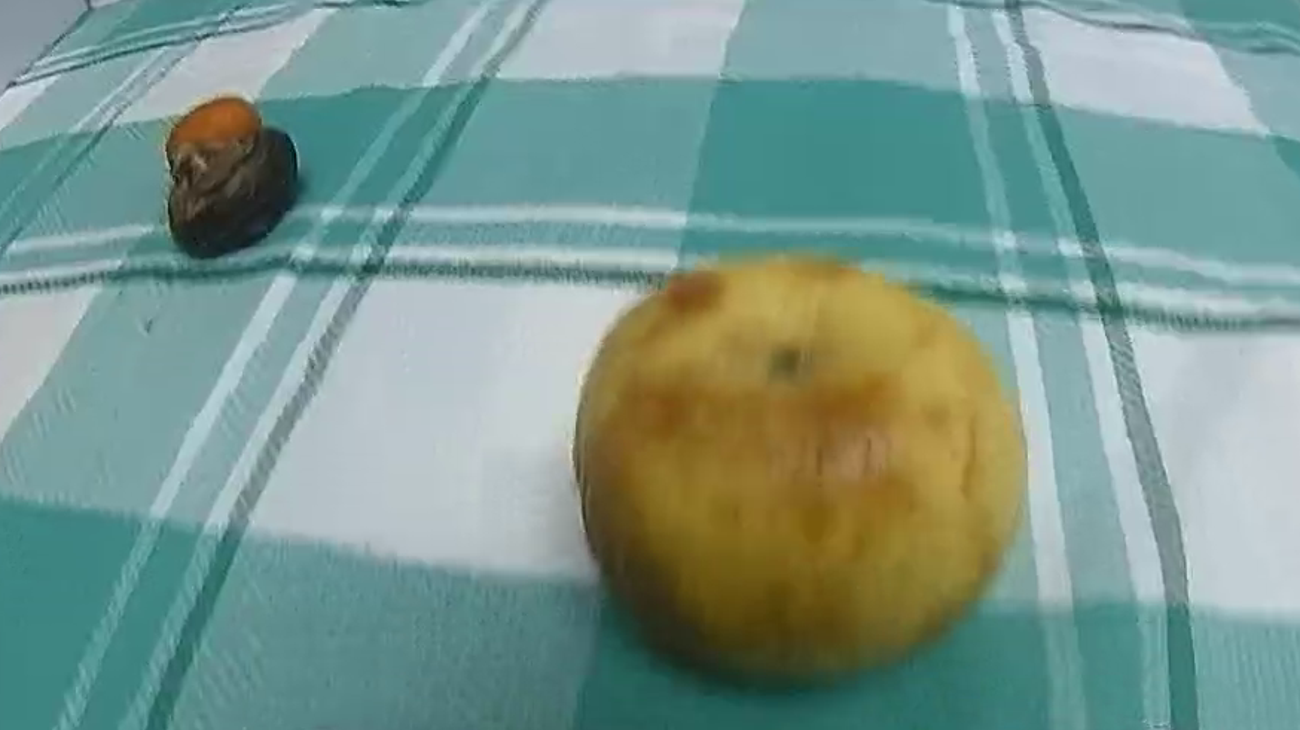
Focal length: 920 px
1. If a person looks straight into the lens, is the small orange at 226,116 on their left side relative to the yellow-green fruit at 796,451?
no
2. Suppose both were swapped for identical balls at the same spots. Which ball would appear larger, the small orange at 226,116 or the yellow-green fruit at 796,451?
the yellow-green fruit
3. If the robot pushed the small orange at 226,116 sideways toward the yellow-green fruit at 796,451, would it push to the left or right, as seen by the camera?
right
4. If you swept your eyes down from the top edge of the picture, which of the yellow-green fruit at 796,451 or the small orange at 226,116 would you come to first?
the small orange
